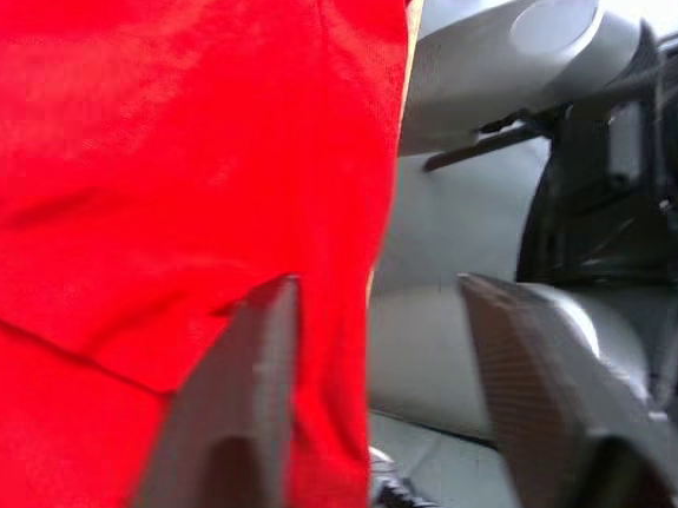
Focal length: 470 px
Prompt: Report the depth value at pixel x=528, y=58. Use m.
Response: 0.334 m.

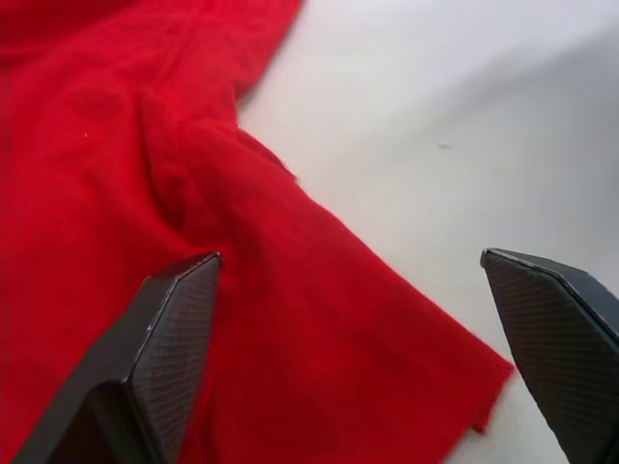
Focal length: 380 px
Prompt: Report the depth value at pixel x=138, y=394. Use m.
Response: 0.057 m.

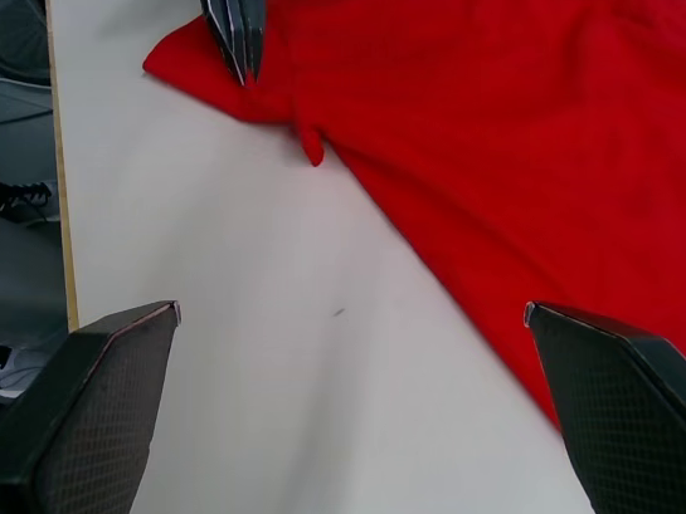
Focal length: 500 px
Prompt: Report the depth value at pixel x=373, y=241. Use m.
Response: 0.233 m.

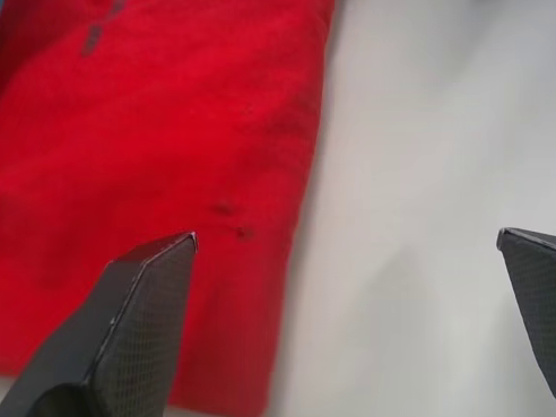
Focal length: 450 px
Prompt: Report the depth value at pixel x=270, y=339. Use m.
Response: 0.105 m.

